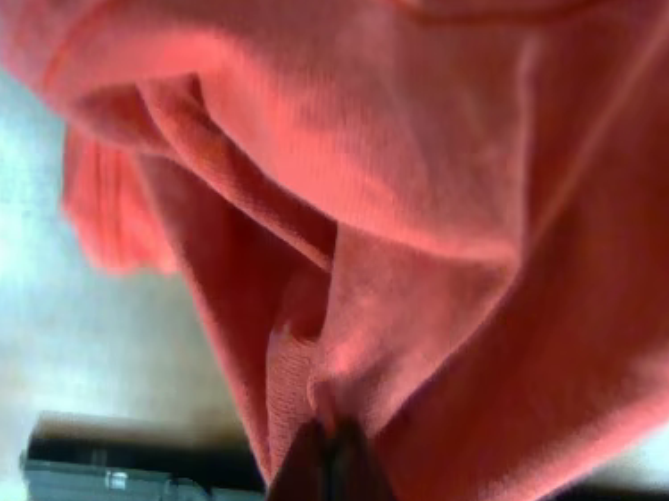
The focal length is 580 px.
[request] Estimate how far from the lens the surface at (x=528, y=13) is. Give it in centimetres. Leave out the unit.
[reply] 20.2
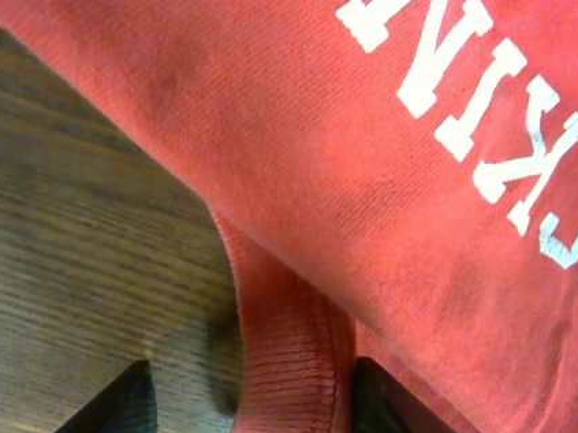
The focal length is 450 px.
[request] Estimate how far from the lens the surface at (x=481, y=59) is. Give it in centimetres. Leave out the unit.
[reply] 10.0
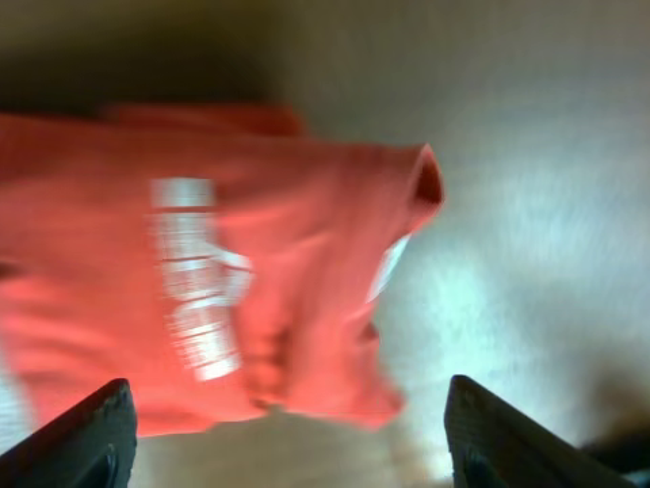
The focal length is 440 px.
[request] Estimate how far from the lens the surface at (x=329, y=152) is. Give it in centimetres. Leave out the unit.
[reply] 18.2
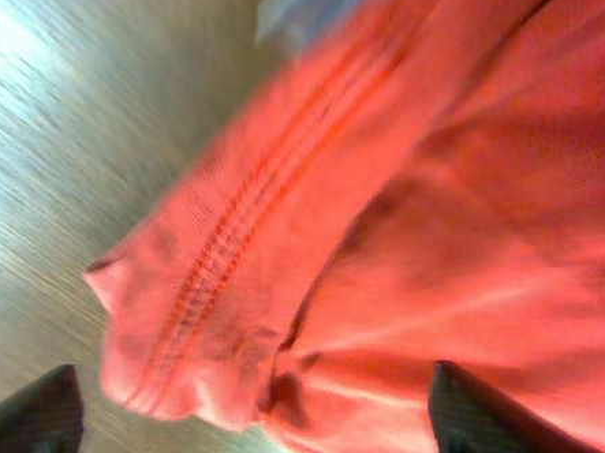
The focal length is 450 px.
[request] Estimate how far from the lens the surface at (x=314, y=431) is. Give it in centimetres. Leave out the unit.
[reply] 15.9
